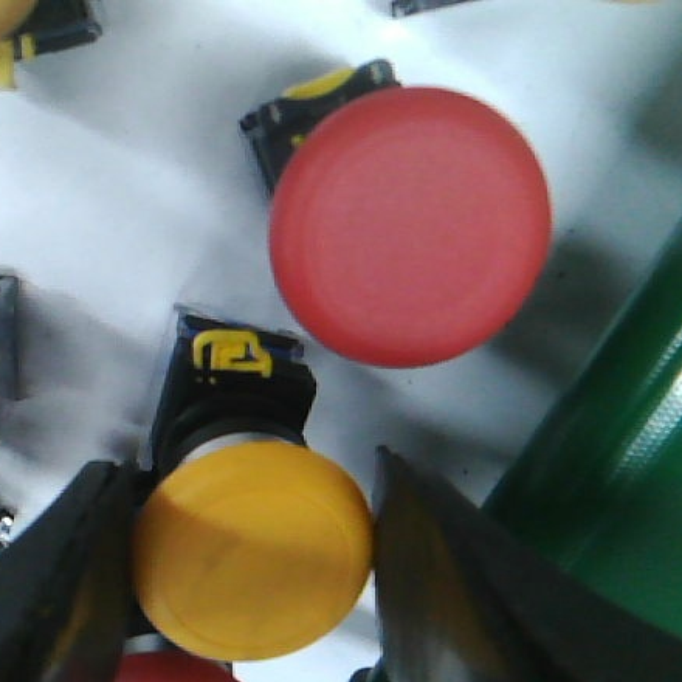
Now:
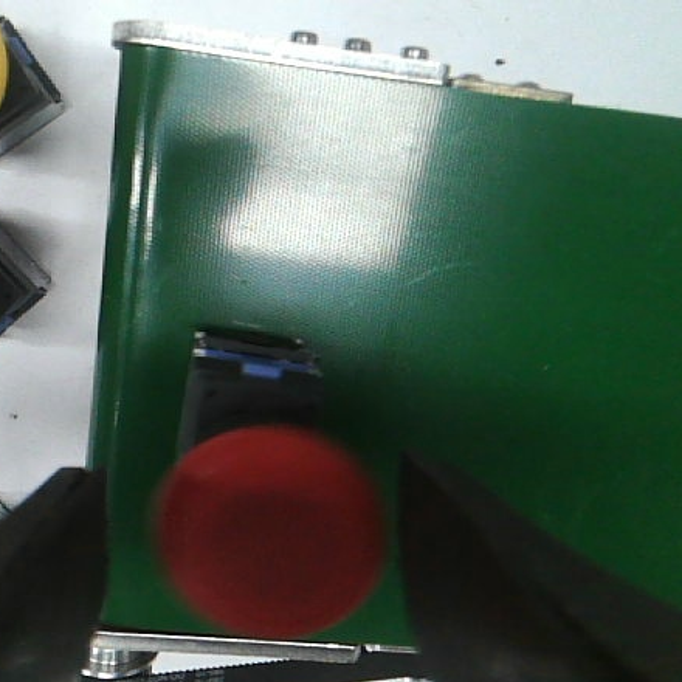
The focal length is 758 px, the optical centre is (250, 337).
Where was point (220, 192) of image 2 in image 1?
out of view
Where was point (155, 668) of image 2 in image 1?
out of view
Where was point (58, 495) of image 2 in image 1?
on the gripper
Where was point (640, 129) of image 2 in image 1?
out of view
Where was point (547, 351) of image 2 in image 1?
out of view
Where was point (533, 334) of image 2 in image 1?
out of view
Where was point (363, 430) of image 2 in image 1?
out of view
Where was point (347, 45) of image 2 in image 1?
out of view
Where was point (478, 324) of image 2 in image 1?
out of view
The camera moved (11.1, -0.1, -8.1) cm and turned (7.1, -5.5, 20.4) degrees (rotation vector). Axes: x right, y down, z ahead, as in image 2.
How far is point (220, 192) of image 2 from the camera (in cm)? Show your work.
In image 1: out of view, so can't triangulate
Depth ≈ 18.7 cm
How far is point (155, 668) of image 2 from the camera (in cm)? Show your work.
In image 1: out of view, so can't triangulate
Depth ≈ 21.2 cm
